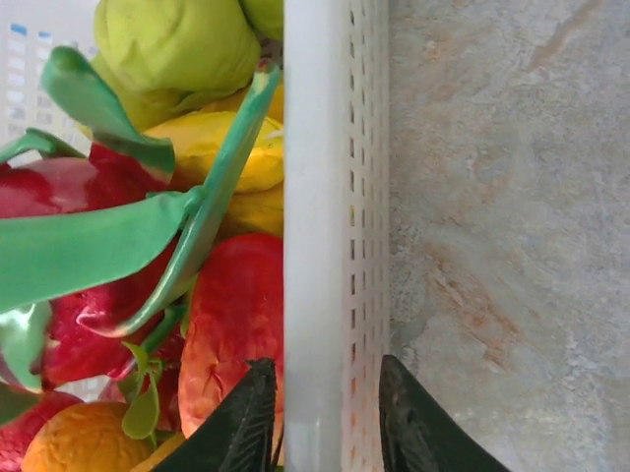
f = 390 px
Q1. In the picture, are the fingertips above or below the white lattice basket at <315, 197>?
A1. below

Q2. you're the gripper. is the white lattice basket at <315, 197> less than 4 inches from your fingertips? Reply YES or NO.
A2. YES

